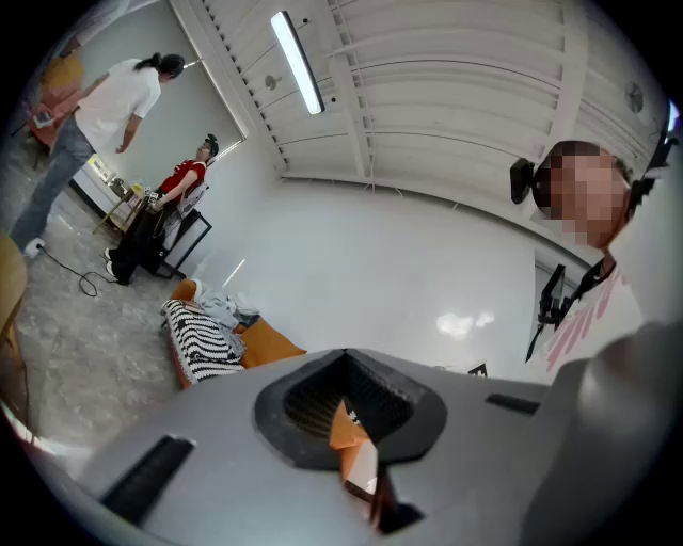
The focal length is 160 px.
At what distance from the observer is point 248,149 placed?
7.141 ft

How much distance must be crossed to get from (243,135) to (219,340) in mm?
3233

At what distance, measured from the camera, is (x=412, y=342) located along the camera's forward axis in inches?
40.70

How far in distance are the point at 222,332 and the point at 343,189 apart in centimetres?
226.1

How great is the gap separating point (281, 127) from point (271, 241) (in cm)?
196.1

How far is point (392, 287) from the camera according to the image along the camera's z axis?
128.9 cm

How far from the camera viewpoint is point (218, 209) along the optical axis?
7.265ft

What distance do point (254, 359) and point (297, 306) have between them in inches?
23.39

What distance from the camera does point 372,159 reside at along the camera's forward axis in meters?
1.818

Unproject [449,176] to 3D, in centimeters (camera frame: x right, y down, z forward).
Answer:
(119.3, -106.5, 144.0)

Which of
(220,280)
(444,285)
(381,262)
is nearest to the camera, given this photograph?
(444,285)

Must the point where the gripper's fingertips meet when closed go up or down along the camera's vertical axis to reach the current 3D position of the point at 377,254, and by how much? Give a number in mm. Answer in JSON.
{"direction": "up", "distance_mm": 221}

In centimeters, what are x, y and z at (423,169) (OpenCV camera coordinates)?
(93.3, -119.4, 156.1)

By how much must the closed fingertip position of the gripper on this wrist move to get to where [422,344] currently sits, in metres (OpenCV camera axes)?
(0.551, 0.460, 0.897)

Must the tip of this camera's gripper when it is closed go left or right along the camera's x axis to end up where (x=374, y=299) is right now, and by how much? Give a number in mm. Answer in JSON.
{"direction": "right", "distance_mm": 249}

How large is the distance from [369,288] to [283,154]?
2.989 m

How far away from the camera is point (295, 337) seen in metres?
1.275

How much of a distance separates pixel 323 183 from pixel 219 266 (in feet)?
6.927

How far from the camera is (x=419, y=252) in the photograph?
1382mm

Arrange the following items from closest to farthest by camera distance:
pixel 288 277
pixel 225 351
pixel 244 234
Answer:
pixel 225 351 < pixel 288 277 < pixel 244 234

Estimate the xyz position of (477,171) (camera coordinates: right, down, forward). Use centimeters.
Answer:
(138.3, -103.6, 119.5)

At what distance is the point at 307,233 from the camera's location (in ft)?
6.245

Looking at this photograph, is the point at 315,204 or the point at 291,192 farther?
the point at 291,192

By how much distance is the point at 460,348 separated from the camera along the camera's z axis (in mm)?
912

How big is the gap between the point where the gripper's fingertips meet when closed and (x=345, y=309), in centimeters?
121.6

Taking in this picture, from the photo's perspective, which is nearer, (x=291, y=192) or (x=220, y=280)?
(x=220, y=280)

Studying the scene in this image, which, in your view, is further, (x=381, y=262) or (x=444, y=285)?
(x=381, y=262)
